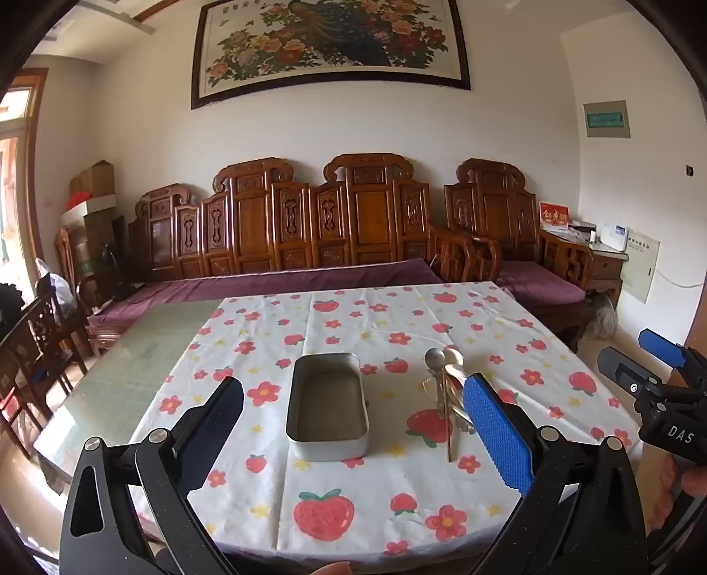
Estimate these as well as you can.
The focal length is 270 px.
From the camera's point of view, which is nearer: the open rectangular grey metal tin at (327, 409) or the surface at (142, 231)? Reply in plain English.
The closer one is the open rectangular grey metal tin at (327, 409).
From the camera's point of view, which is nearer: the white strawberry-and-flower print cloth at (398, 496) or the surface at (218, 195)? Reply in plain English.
The closer one is the white strawberry-and-flower print cloth at (398, 496).
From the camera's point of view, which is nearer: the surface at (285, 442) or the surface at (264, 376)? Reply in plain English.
The closer one is the surface at (285, 442).
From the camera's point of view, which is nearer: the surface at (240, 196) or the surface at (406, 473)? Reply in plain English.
The closer one is the surface at (406, 473).
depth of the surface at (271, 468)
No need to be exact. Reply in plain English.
The camera is 34cm from the surface at (271, 468).
